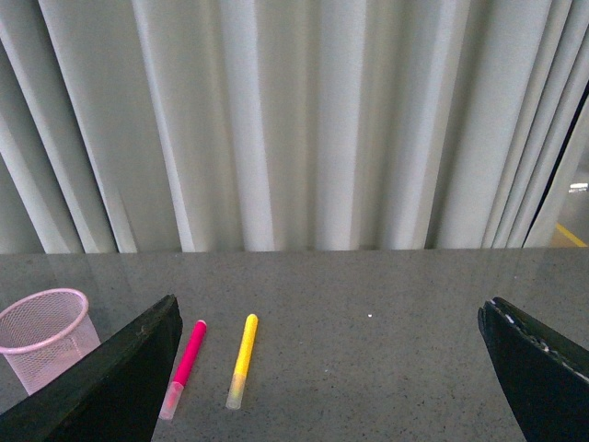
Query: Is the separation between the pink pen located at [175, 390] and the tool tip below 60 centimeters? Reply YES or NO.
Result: YES
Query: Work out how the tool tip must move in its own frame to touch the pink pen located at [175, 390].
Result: left by 13.9 centimeters, down by 28.6 centimeters, forward by 17.8 centimeters
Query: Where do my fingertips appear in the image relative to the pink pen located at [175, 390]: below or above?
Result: above
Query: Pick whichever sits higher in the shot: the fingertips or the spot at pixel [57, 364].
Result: the fingertips
